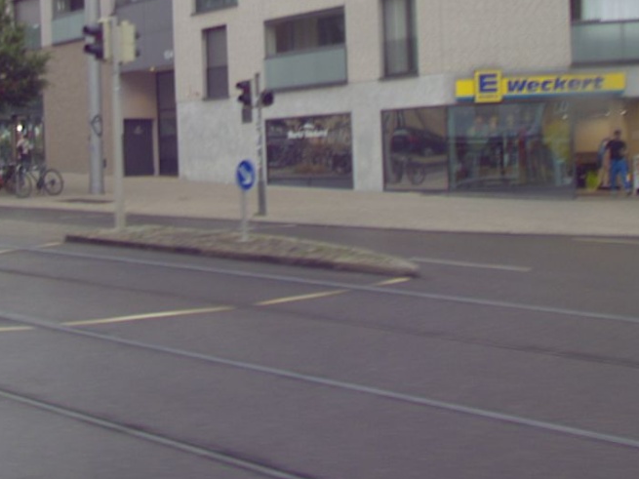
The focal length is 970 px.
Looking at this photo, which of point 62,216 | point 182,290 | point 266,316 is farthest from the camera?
point 62,216

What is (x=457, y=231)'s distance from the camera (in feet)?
63.4

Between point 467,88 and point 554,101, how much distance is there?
2137mm

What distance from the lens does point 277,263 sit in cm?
1192

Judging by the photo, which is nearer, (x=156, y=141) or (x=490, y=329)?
(x=490, y=329)

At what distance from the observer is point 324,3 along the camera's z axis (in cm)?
2829

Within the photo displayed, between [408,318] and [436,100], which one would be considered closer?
[408,318]

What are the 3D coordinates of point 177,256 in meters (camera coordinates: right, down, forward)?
(-1.89, 0.21, 12.79)

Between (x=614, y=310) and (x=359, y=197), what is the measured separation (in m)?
18.7

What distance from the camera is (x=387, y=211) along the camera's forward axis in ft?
79.8

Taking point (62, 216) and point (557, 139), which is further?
point (557, 139)

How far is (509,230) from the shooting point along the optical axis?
770 inches

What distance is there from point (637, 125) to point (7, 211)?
19450 mm

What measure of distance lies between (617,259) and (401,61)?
13482 mm

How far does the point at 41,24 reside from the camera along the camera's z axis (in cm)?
3899

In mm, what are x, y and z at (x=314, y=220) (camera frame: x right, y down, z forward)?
(-154, -396, 21522)

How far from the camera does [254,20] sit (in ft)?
99.3

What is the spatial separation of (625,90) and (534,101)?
219 centimetres

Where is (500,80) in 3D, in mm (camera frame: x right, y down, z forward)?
(4530, -3950, 25399)

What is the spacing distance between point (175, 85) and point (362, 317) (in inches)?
1201

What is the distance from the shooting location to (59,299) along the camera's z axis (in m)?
9.88

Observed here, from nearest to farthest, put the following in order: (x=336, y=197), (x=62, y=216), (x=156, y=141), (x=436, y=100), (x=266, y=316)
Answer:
(x=266, y=316), (x=62, y=216), (x=436, y=100), (x=336, y=197), (x=156, y=141)

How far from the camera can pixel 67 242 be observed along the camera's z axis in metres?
15.4
